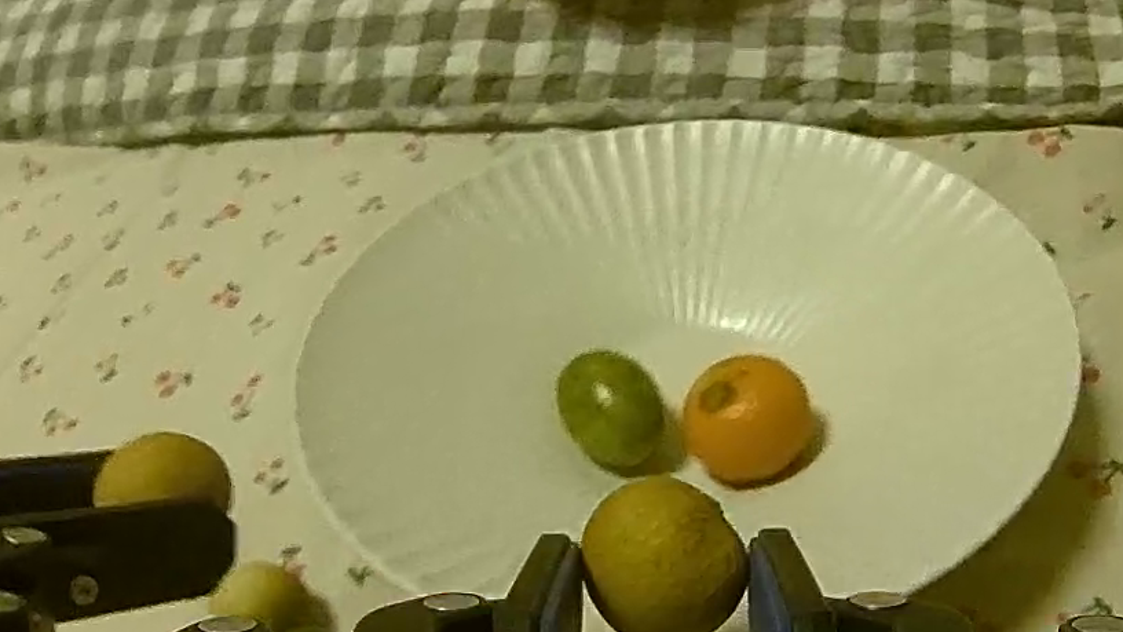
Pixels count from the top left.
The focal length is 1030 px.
How wide should I open the fingers to get around the green fruit at pixel (610, 409)?
3.4 centimetres
Estimate depth: the white plate at pixel (892, 241).
31.1 centimetres
How far are the white plate at pixel (892, 241) and the green fruit at pixel (610, 409) from each other?
10.5 centimetres
